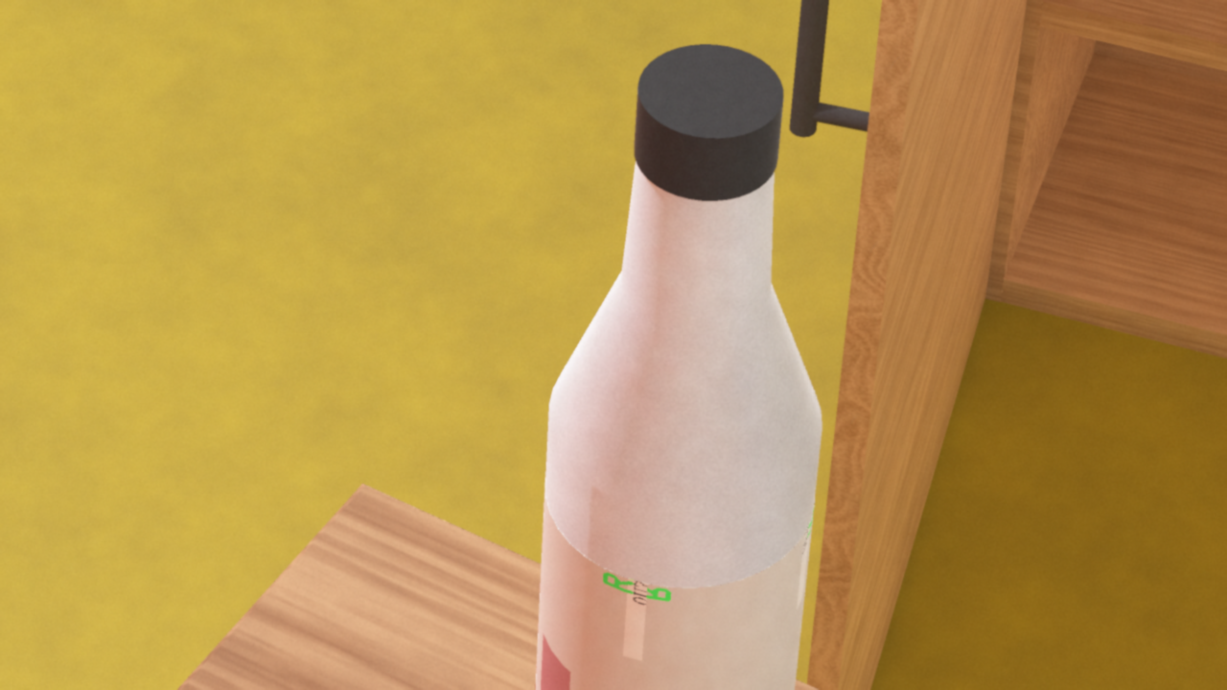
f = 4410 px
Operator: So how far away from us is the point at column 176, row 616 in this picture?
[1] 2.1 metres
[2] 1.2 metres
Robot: 1
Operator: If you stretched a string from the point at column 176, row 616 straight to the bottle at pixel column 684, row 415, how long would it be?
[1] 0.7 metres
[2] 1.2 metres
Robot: 2
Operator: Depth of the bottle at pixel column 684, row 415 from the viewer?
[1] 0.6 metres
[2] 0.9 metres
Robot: 2
